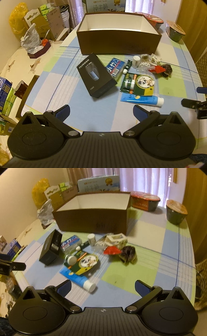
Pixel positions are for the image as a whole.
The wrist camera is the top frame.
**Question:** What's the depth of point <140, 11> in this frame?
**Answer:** 108.1 cm

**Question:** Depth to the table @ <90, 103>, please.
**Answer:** 29.1 cm

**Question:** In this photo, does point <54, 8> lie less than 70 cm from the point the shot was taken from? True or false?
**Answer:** false

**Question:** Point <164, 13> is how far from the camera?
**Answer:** 67.9 cm

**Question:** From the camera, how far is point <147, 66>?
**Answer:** 33.6 cm

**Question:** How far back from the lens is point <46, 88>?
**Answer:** 32.5 cm

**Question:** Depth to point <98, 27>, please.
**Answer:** 51.8 cm

